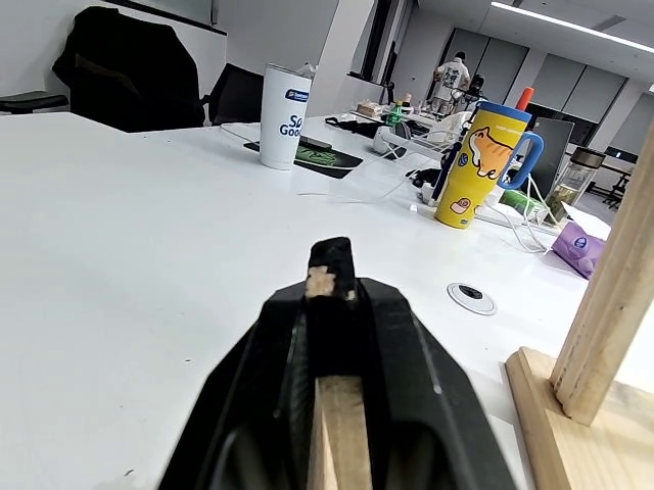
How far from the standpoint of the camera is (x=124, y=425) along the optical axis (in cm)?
15.7

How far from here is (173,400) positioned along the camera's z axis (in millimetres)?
174

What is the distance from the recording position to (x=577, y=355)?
20.3 centimetres

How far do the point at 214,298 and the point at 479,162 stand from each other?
475 millimetres

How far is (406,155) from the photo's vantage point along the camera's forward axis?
3.456ft

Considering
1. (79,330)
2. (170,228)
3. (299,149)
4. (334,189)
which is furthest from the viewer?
(299,149)

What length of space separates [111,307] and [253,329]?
0.202m

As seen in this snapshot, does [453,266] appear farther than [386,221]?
No

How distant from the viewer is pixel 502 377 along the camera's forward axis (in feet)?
0.849

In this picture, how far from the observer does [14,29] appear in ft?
3.521

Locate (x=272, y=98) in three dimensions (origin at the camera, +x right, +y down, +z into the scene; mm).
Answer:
(-107, -295, 541)

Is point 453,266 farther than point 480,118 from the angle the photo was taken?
No

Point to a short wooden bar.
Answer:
[338, 435]

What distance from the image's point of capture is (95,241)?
0.274 m

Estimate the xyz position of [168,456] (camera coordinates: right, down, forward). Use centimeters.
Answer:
(-8.1, 9.2, 15.0)

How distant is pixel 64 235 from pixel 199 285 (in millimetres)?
130

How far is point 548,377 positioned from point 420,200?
49.5cm

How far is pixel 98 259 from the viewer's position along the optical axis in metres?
0.256
